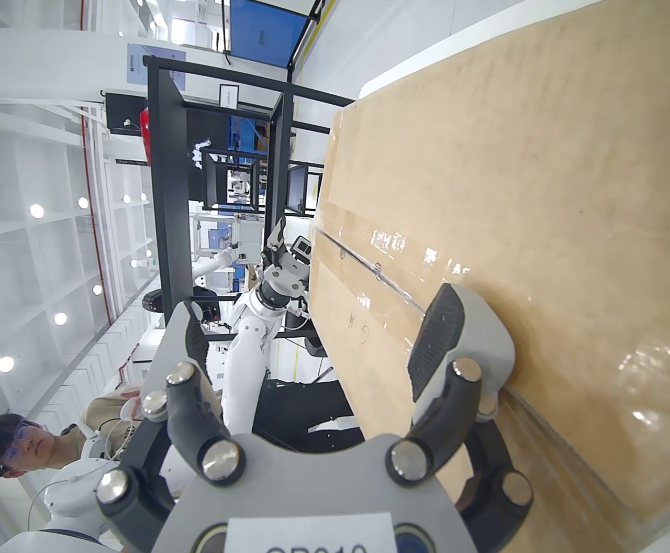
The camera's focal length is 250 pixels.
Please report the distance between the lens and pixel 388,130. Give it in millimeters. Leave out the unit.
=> 173
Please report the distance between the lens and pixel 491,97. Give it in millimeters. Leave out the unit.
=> 102
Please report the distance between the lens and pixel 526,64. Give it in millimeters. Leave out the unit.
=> 87
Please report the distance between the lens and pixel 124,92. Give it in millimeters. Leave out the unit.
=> 2185
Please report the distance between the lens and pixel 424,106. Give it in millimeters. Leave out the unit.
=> 140
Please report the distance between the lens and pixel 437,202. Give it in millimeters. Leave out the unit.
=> 134
